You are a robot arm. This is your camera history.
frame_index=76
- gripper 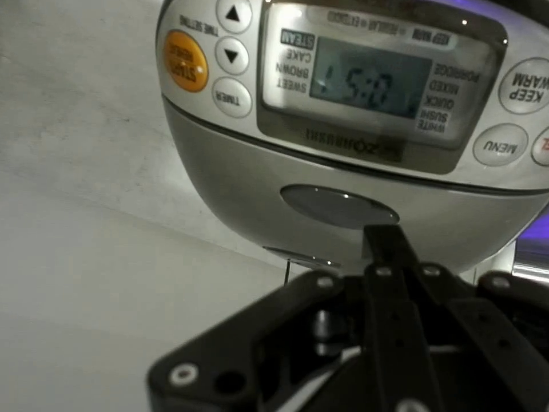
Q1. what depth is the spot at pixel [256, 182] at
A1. About 21.0 centimetres

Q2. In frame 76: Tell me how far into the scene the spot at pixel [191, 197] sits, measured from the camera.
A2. About 82.6 centimetres

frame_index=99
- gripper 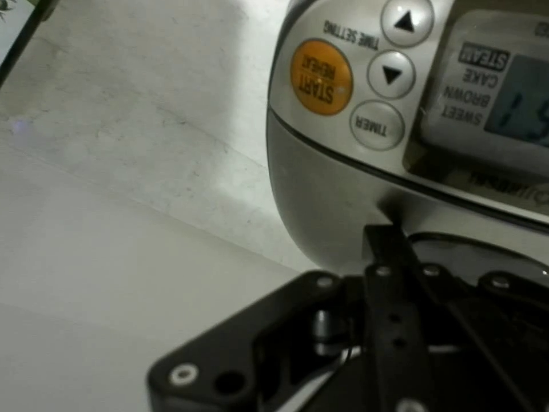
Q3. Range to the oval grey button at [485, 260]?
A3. About 15.9 centimetres

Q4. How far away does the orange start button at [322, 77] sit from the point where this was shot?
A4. About 14.3 centimetres

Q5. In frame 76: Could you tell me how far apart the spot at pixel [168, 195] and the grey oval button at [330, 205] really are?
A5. About 64.0 centimetres

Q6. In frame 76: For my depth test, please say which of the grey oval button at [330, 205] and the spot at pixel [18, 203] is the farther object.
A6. The spot at pixel [18, 203]

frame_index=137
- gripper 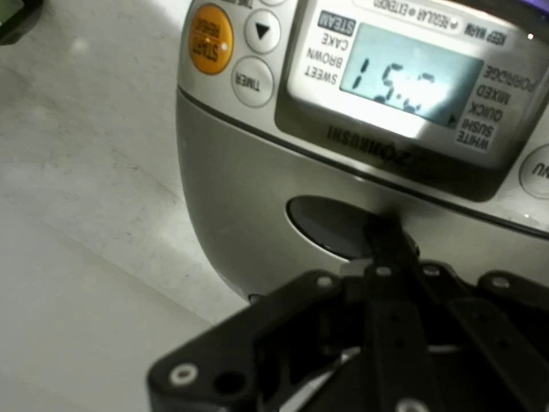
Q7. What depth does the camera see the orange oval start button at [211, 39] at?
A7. About 16.4 centimetres

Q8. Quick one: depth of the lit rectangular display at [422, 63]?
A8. About 13.9 centimetres

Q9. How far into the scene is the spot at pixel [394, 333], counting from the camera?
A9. About 9.0 centimetres

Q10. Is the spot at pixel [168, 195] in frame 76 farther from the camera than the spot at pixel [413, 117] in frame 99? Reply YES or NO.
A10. YES

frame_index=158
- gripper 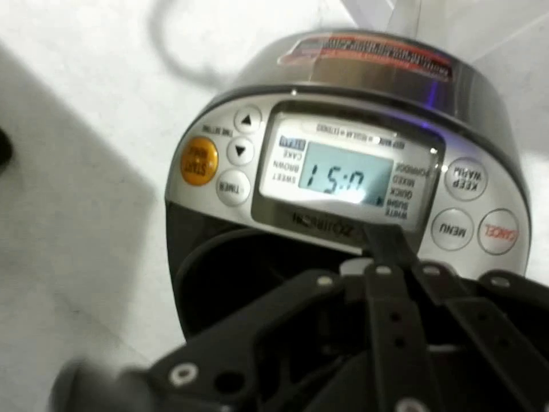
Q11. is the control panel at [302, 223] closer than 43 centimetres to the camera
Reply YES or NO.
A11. YES

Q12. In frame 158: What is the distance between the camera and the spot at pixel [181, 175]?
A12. About 21.6 centimetres

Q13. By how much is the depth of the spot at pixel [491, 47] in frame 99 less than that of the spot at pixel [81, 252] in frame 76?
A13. 58.2 centimetres

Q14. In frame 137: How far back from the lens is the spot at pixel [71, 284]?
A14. About 67.1 centimetres

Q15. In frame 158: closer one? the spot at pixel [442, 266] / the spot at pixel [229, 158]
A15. The spot at pixel [442, 266]

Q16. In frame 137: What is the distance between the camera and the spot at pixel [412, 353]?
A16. About 8.2 centimetres

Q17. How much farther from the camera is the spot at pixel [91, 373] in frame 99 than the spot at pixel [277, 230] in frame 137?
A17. 42.1 centimetres

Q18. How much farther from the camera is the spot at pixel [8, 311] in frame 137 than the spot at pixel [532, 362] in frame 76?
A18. 52.9 centimetres

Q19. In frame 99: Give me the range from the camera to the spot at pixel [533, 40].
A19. About 11.3 centimetres

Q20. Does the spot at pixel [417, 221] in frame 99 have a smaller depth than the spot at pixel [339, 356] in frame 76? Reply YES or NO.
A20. NO

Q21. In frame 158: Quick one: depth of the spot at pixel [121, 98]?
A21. About 43.3 centimetres

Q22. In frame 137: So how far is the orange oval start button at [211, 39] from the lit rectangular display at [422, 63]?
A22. About 8.0 centimetres

